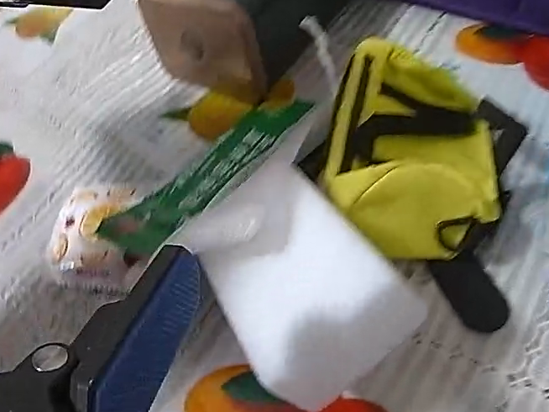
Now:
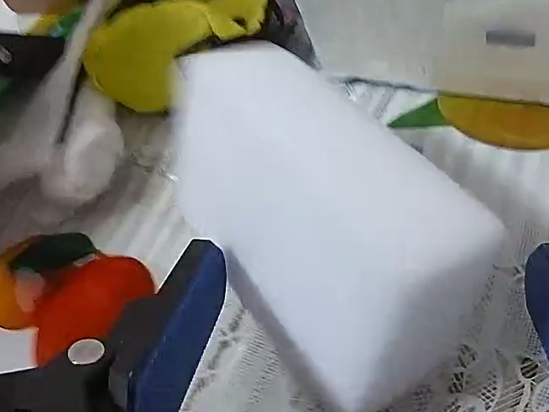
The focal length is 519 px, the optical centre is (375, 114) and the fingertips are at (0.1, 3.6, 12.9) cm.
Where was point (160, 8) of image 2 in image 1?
[430, 175]
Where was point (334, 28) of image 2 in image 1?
out of view
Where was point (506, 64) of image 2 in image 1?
out of view
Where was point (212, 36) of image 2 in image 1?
[475, 215]
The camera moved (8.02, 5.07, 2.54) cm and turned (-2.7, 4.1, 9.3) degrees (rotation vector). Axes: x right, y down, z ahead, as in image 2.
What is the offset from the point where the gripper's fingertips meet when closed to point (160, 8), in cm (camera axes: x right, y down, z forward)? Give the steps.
Same point in image 1: (430, 175)
Lens distortion: large, but it has little effect on this depth
With the camera's turn undone = (430, 175) rotated by (2.7, -4.1, -9.3) degrees = (400, 144)
Disparity in x = 400 - 160 = 240 px
Pixels from centre = 400 - 375 = 25 px
Depth = (focal length · move right - pixels from centre · move ahead) / disparity = (519 · 8.02 - 25 · 2.54) / 240 = (4162.38 - 63.5) / 240 = 4098.88 / 240 = 17.1 cm
Right of the camera ≈ -7.7 cm
Down from the camera ≈ -3.8 cm
From the fingertips = (right, down, depth) - fingertips = (-7.7, -3.8, 17.1) - (0.1, 3.6, 12.9) = (-7.8, -7.4, 4.2) cm
Between the fingers? no
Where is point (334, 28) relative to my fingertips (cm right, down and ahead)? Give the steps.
Same point in image 1: out of view, so can't triangulate
Estimated depth ≈ 16.7 cm
Right of the camera = (x - centre x) · depth / focal length = (334 - 375) · 16.7 / 519 = -1.3 cm
Down from the camera = (y - centre y) · depth / focal length = (28 - 114) · 16.7 / 519 = -2.8 cm
From the fingertips = (right, down, depth) - fingertips = (-1.3, -2.8, 16.7) - (0.1, 3.6, 12.9) = (-1.4, -6.4, 3.8) cm
Between the fingers? no
